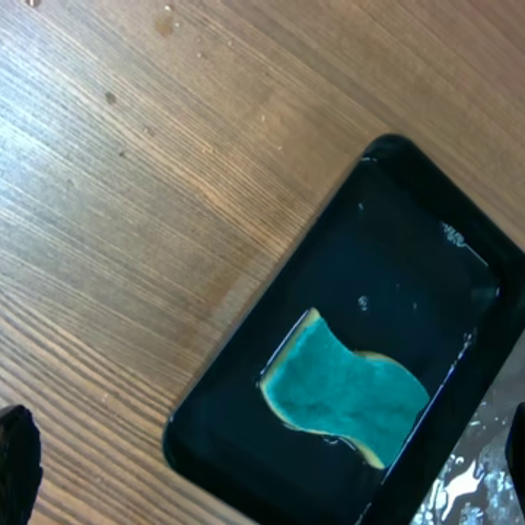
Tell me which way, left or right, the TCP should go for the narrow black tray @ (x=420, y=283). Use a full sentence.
In this image, the narrow black tray @ (x=420, y=283) sits on the gripper's right.
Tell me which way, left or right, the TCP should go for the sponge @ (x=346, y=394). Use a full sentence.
In this image, the sponge @ (x=346, y=394) sits on the gripper's right.
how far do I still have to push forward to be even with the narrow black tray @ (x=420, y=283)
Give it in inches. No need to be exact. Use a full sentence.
To be level with the narrow black tray @ (x=420, y=283), the gripper must still advance 10 inches.
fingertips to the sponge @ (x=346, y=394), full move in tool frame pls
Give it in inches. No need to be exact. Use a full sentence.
In the end effector's frame, the offset from the fingertips to the sponge @ (x=346, y=394) is 2 inches right, 6 inches down and 7 inches forward.
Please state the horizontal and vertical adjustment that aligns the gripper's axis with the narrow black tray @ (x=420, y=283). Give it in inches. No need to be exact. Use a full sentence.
The alignment correction needed for the narrow black tray @ (x=420, y=283) in the gripper frame is 5 inches right and 4 inches down.
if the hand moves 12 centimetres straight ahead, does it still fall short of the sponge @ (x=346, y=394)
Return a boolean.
true
